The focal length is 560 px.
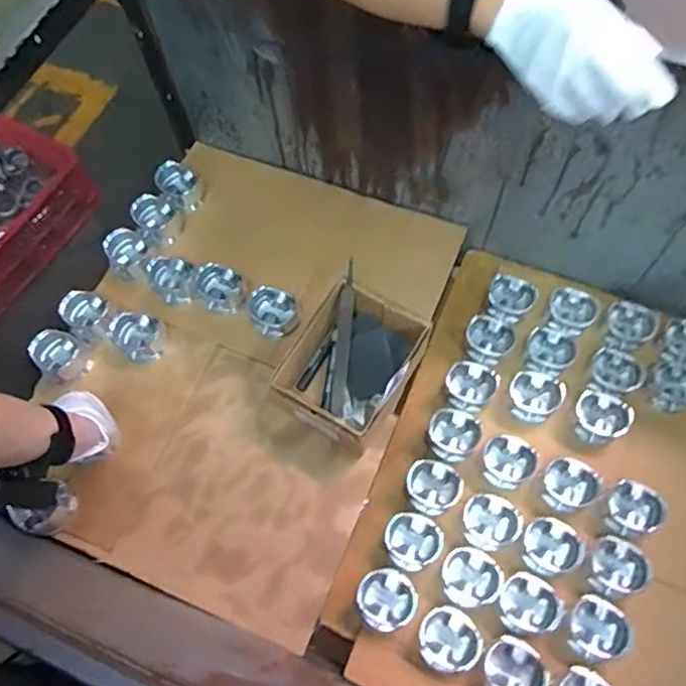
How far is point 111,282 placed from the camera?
91.7cm

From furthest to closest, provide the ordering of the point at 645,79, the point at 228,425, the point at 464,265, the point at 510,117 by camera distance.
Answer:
the point at 464,265 > the point at 228,425 > the point at 510,117 > the point at 645,79

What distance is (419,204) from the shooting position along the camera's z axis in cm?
94.6

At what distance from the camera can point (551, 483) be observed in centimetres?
80.0

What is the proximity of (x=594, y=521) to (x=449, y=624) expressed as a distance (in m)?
0.250

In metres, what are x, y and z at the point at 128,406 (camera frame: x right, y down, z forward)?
(-0.318, 0.095, 0.839)

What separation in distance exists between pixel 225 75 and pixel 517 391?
64.9cm

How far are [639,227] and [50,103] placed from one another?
4.773 feet

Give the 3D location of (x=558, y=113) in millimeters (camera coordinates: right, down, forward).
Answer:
(207, -220, 544)

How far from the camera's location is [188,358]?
2.850 ft

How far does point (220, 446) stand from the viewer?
807 mm

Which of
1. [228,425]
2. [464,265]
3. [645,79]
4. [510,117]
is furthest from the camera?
[464,265]

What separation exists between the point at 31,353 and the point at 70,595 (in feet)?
1.264

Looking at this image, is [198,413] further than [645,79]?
Yes

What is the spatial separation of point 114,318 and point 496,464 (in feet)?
1.973

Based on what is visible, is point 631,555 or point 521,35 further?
point 631,555

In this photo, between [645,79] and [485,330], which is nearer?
[645,79]

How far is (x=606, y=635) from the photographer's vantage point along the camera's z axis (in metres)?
0.713

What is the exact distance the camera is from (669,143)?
26.82 inches

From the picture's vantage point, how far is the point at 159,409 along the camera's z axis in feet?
2.727

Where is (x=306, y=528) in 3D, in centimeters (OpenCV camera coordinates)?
(-4.9, 24.9, 75.1)

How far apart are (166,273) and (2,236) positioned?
63.9 centimetres

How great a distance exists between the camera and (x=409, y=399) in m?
0.884
